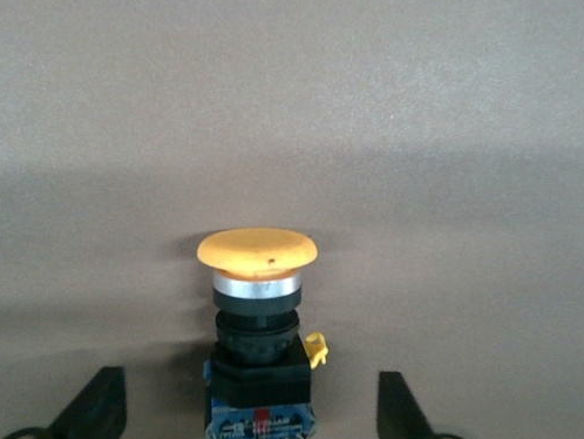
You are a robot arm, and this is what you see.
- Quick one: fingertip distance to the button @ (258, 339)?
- 3 cm
